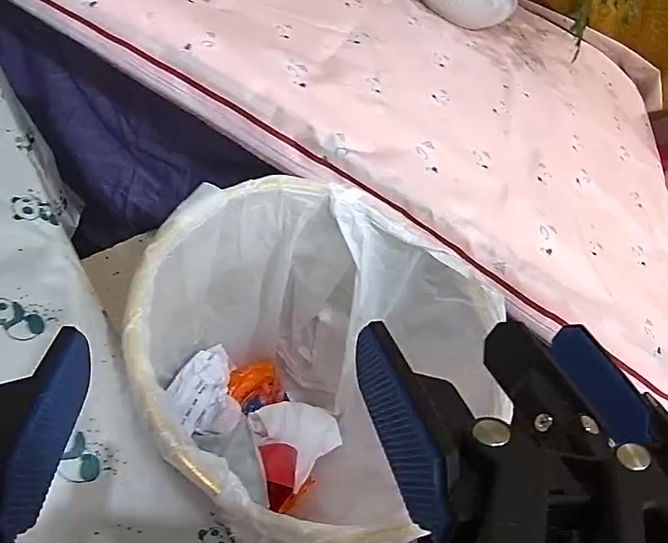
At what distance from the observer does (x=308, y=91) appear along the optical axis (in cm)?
39.6

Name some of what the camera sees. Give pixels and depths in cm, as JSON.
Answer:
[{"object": "white bag", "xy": [286, 255], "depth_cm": 40.7}, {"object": "pink cloth", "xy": [303, 27], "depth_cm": 47.4}]

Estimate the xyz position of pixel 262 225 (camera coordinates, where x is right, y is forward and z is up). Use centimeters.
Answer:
(-5.3, 37.8, 3.4)

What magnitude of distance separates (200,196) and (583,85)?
0.653 m

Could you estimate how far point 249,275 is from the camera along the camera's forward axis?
0.423m

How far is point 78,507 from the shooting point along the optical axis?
0.203m

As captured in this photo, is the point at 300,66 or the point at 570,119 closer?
the point at 300,66

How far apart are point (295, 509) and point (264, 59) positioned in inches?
15.61

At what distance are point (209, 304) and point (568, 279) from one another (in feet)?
0.975

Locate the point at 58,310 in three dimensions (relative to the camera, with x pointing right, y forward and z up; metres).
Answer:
(-0.147, 0.254, -0.025)

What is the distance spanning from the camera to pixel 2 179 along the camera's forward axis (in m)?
0.282

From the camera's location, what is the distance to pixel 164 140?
623mm

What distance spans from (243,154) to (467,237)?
0.609 feet

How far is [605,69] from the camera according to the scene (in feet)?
2.537

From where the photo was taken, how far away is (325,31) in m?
0.488

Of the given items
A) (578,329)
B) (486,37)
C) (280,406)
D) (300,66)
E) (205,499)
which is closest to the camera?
(578,329)

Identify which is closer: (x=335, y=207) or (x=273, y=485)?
(x=335, y=207)

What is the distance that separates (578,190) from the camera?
0.501 metres
